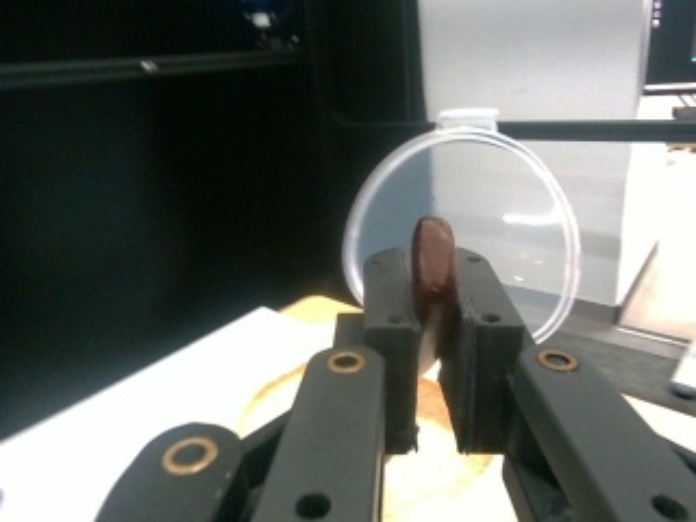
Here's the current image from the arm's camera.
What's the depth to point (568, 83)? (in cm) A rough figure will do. About 145 centimetres from the camera.
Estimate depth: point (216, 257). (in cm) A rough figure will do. Maybe 143 centimetres.
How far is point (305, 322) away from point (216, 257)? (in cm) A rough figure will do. 84 centimetres or so.
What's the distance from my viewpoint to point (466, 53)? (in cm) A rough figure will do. About 160 centimetres.
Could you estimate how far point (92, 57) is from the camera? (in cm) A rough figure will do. Around 109 centimetres.
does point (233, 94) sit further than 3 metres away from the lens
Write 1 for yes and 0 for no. 0
